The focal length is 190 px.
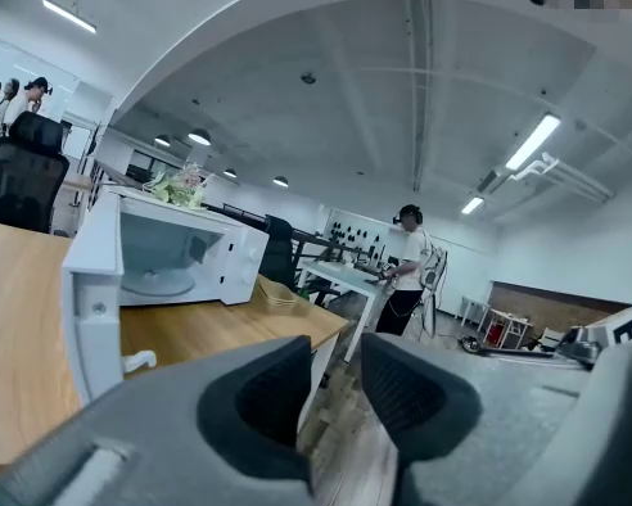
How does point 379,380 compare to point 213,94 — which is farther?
point 213,94

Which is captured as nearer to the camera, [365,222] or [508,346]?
[508,346]

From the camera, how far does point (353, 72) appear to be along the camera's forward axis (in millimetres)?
1942

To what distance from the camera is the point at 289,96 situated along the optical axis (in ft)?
8.905

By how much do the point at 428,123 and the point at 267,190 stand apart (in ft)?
14.441

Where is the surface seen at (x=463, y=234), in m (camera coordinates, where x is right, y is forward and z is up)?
(3.880, 4.247, 0.462)

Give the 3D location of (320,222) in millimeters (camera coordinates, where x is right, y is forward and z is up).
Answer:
(112, 5058, 797)

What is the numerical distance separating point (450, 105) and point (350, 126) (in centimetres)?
177.4

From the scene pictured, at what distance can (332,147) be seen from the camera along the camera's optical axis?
13.017 feet

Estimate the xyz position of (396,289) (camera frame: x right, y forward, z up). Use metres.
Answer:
(0.758, 1.731, -0.358)

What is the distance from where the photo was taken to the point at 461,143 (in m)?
2.325

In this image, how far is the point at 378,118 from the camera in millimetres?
2666

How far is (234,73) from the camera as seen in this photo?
232.9 cm

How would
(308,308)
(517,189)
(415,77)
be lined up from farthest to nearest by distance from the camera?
(517,189)
(415,77)
(308,308)

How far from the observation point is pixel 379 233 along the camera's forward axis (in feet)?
15.134

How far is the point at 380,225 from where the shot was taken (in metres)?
4.605

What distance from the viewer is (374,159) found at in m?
3.921

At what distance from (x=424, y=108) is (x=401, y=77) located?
1.892 feet

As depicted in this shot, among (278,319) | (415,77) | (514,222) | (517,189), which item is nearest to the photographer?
(278,319)

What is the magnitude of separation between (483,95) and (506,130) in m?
0.693

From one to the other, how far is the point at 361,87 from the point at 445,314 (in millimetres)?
5503

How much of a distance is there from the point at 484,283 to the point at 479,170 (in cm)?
315.5

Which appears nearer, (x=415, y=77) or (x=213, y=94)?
(x=415, y=77)
